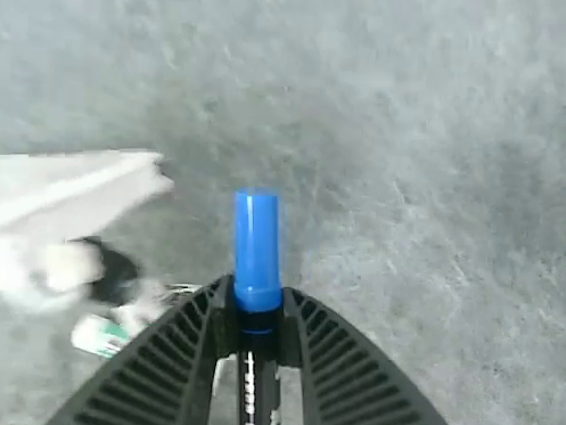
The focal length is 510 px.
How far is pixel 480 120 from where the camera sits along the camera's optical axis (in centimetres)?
29.1

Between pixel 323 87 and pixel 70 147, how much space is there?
162 millimetres

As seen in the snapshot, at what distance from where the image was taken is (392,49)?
0.30 meters

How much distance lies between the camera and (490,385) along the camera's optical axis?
0.27 m

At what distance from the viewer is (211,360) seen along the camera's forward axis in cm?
11.1

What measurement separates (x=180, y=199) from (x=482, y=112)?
183 mm

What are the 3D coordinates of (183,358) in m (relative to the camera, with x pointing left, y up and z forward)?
(0.020, -0.029, 0.103)

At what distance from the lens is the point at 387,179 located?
0.948 ft

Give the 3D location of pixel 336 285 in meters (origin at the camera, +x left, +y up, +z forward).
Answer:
(-0.030, -0.041, 0.286)

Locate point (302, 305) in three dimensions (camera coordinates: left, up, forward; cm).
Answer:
(-0.5, -2.2, 12.1)

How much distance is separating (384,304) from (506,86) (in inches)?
5.70

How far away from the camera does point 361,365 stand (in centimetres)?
10.0

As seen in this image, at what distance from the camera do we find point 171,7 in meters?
0.33

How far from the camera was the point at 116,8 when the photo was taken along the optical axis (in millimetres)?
335

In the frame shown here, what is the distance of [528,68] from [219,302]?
258 millimetres

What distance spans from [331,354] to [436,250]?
19.2cm

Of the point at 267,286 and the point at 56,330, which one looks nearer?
the point at 267,286

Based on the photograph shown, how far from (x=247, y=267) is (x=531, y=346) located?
0.687 ft

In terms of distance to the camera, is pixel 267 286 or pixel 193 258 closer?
pixel 267 286

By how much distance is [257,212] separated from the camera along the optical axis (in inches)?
4.87

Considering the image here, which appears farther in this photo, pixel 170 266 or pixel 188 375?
pixel 170 266
